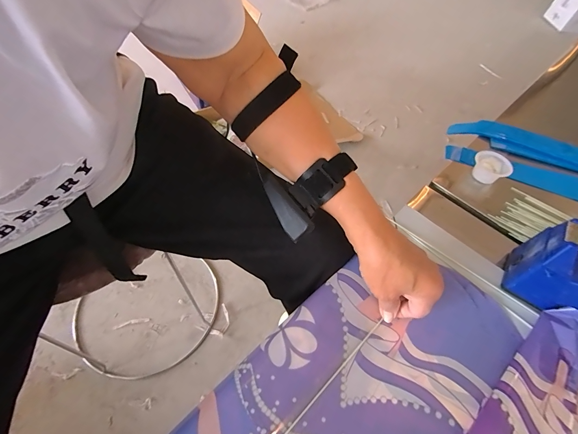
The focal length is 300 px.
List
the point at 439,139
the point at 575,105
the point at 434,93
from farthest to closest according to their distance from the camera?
the point at 434,93 > the point at 439,139 > the point at 575,105

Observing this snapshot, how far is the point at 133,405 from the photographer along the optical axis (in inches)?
25.81

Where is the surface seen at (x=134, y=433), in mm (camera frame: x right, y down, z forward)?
(-325, 454, 632)

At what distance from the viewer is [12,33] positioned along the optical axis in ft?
0.467

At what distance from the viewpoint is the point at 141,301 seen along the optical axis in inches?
30.86

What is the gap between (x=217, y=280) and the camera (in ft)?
2.736

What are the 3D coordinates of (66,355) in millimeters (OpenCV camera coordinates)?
(-515, 321, 698)

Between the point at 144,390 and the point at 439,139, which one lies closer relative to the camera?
the point at 144,390

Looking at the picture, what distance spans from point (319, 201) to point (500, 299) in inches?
10.48

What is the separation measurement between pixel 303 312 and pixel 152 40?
0.290m

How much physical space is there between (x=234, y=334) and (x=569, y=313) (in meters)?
0.647

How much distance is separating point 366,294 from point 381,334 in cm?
4.6

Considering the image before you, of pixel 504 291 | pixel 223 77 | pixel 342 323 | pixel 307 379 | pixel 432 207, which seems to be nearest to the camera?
pixel 223 77

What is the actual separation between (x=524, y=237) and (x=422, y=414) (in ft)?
0.933

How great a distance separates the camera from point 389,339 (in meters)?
0.327

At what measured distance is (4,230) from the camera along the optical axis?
204 millimetres

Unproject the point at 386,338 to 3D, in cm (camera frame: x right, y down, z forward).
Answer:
(10.6, 13.2, 32.8)

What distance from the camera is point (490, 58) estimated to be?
1597 mm

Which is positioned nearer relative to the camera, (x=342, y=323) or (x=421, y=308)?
(x=421, y=308)

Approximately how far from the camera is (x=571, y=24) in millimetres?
1879

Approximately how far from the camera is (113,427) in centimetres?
63.3

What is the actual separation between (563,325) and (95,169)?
0.483m

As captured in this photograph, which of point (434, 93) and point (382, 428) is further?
point (434, 93)
